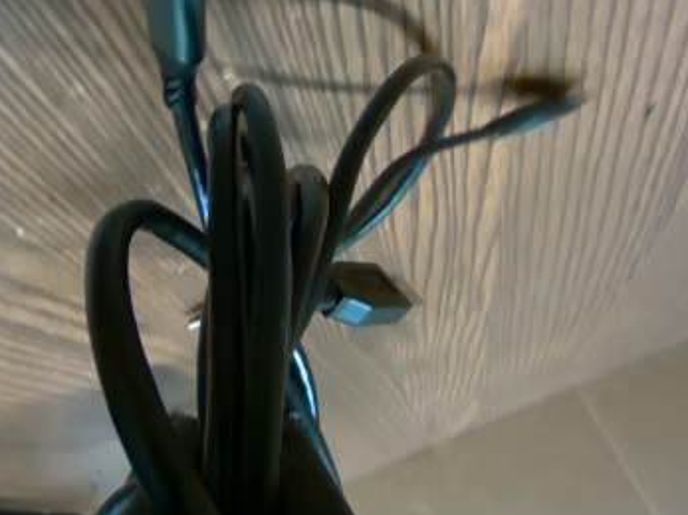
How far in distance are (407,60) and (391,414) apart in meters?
0.504

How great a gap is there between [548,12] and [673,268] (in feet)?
1.366

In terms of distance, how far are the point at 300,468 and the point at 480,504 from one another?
3.071 ft

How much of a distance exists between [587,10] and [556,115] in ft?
0.179

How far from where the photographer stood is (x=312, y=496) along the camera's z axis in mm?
70

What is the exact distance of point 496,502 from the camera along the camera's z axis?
937 mm

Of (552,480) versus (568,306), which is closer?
(568,306)

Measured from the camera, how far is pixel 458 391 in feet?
2.197

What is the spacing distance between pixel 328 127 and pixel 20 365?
0.165 metres

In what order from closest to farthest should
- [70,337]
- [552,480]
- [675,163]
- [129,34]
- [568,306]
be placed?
[129,34] < [70,337] < [675,163] < [568,306] < [552,480]

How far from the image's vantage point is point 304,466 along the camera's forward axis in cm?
7.7

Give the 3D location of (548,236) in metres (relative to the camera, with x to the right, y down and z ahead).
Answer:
(0.109, -0.012, 0.371)

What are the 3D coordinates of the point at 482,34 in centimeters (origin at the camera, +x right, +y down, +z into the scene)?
(3.9, -6.5, 19.1)

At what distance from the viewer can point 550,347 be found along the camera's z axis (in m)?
0.645

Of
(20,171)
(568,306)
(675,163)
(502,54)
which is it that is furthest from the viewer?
(568,306)

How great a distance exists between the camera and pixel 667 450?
36.94 inches

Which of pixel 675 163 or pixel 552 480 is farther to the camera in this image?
pixel 552 480

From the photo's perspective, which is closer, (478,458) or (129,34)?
(129,34)

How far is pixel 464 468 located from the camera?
37.69 inches

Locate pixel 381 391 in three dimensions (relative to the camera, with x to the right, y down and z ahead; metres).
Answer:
(0.028, 0.109, 0.543)

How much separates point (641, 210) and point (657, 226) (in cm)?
4.8

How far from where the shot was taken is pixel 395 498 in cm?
95.4

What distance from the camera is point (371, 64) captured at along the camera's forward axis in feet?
0.598
